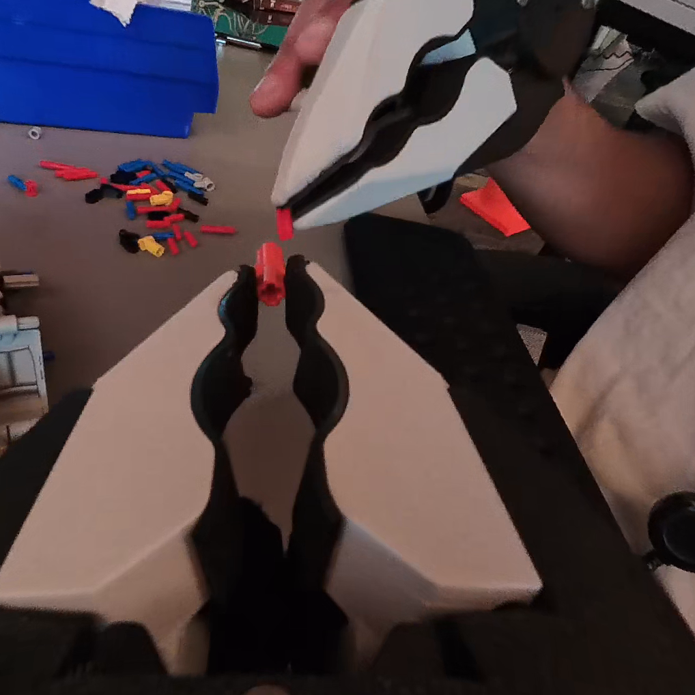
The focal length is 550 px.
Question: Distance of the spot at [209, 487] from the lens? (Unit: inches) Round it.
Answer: About 3in.

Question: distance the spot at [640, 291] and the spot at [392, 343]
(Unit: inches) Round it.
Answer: Estimated: 12in.

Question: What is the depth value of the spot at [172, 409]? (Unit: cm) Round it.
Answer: That's 9cm.

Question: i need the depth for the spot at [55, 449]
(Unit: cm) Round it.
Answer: Roughly 8cm.

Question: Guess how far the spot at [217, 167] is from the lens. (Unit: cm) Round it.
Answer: Roughly 45cm from the viewpoint.

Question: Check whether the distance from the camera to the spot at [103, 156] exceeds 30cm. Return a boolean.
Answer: true

